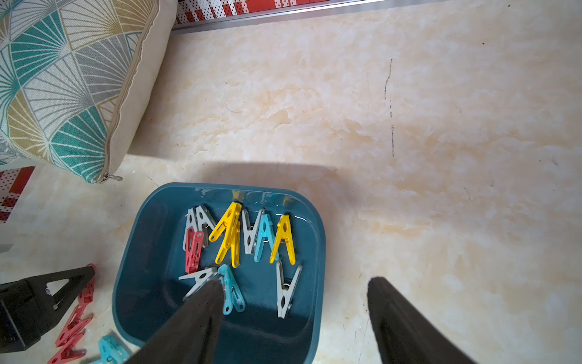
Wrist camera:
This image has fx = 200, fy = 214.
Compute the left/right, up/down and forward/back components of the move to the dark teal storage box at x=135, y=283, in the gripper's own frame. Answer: Left: 19.5 cm, down: 13.3 cm and forward: 10.8 cm.
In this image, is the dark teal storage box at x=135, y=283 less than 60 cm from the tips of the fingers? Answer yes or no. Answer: Yes.
